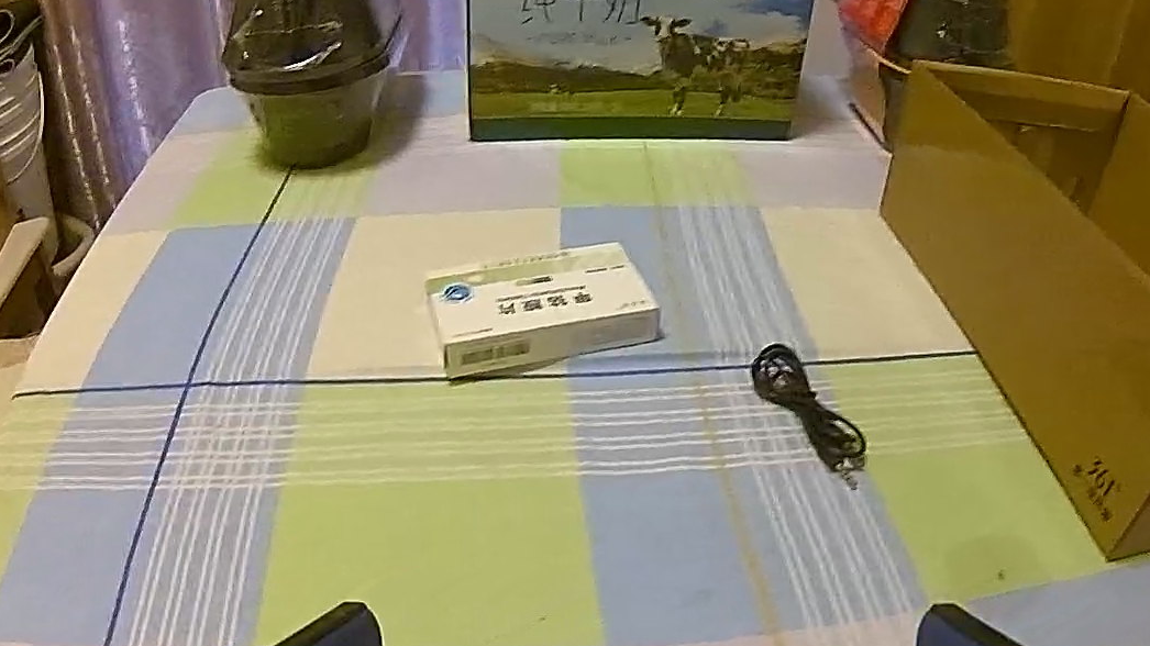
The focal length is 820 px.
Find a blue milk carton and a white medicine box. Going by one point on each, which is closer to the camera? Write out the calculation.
Blue milk carton: at (645, 11), depth ≈ 58.2 cm
White medicine box: at (543, 313), depth ≈ 44.1 cm
Comparison: 44.1 < 58.2
Answer: white medicine box
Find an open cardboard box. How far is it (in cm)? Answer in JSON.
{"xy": [1107, 330], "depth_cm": 36.0}
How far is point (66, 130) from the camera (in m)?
1.281
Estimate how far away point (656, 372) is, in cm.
45.3
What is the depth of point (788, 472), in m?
0.406
